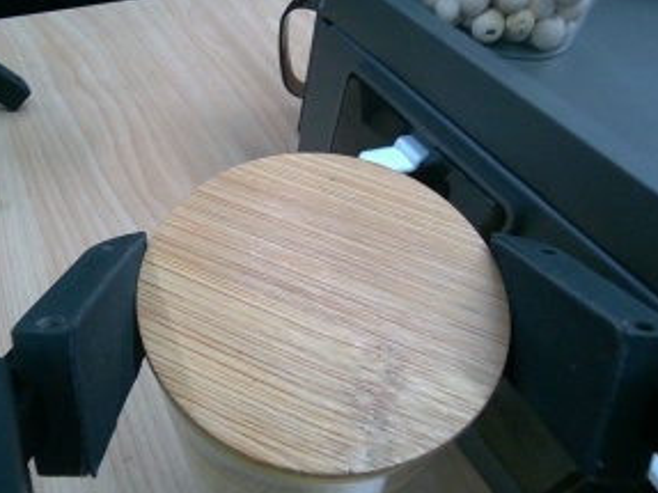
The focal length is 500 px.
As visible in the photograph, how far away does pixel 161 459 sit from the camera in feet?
0.659

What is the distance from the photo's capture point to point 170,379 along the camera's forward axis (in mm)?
76

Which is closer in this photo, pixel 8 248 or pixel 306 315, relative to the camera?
pixel 306 315

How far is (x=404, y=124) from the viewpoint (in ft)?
0.565

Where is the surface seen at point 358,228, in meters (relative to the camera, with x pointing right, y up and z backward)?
(0.006, 0.004, -0.099)

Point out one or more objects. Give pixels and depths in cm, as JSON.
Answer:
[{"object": "table", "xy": [134, 99], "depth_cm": 35.0}, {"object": "tray", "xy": [592, 147], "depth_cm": 12.6}, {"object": "jar", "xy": [326, 326], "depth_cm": 8.5}]

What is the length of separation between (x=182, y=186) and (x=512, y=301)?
24.6cm

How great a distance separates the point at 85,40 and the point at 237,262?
396 mm

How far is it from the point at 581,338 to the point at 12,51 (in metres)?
0.446

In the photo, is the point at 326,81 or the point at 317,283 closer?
the point at 317,283

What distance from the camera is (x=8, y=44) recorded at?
37.4cm

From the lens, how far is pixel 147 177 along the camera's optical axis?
0.302 m

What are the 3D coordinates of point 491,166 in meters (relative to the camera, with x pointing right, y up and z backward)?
(0.047, 0.024, -0.151)

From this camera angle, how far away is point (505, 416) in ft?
0.561

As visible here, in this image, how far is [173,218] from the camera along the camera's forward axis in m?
0.095

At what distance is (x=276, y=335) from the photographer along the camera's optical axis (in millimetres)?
83

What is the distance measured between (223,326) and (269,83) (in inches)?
13.27

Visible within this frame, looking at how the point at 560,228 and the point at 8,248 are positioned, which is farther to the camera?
the point at 8,248
